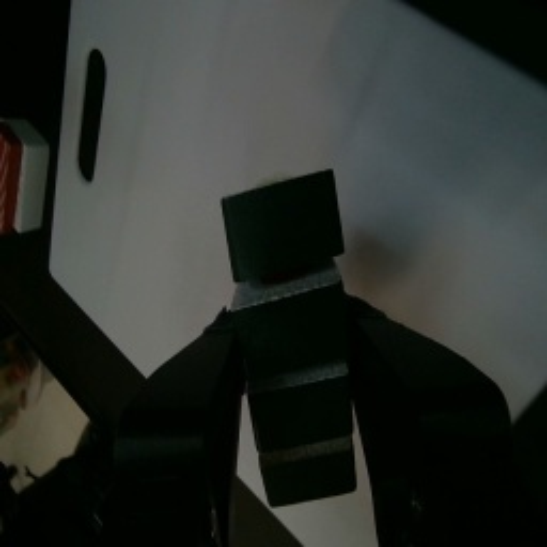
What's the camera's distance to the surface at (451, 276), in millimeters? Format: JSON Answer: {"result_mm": 180}
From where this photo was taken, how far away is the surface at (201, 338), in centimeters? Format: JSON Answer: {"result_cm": 10.6}
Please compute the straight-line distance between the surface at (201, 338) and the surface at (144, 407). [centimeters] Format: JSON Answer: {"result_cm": 3.2}
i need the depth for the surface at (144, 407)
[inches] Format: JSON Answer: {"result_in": 3.0}
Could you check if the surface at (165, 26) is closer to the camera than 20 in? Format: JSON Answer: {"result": true}
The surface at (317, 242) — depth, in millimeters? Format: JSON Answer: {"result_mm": 102}
